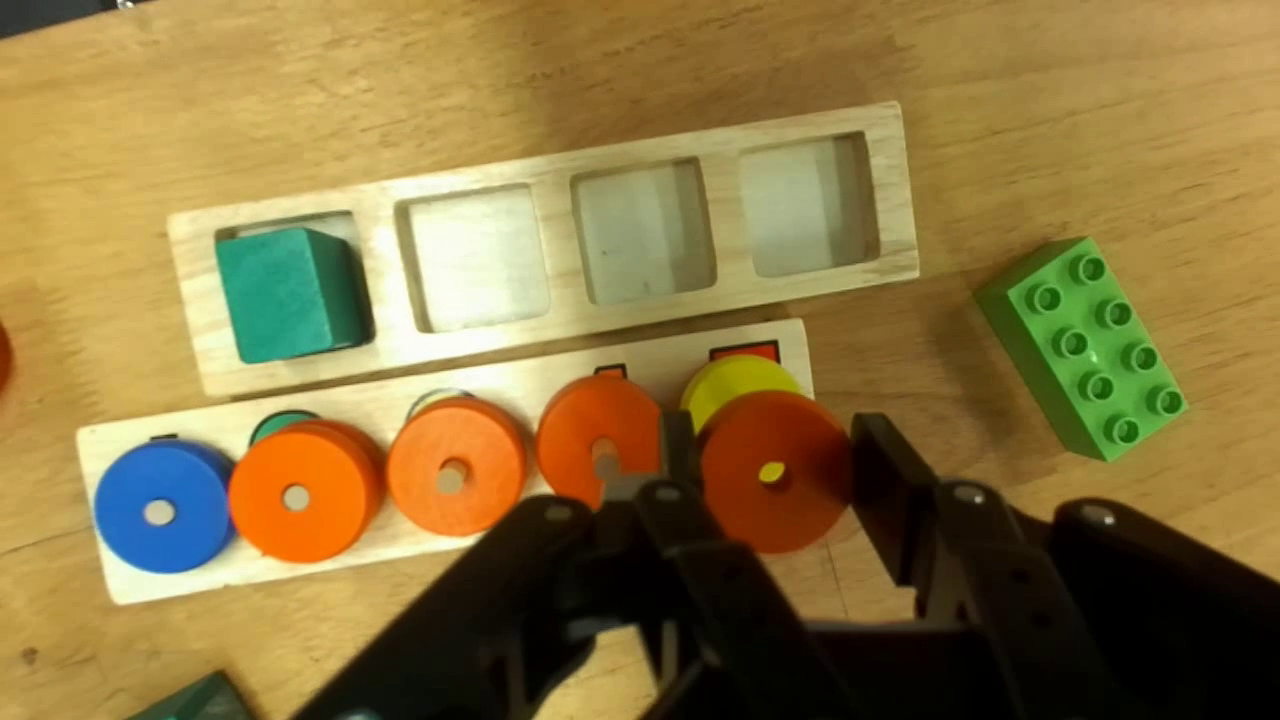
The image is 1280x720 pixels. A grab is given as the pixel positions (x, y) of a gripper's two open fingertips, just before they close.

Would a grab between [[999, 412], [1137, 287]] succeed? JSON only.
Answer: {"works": true}

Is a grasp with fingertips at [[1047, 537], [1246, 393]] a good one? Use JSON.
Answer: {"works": false, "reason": "misses"}

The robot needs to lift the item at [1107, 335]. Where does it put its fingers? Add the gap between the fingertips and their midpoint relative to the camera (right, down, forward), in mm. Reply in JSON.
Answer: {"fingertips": [[997, 396], [1137, 303]], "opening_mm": 54, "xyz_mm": [135, -5, 233]}

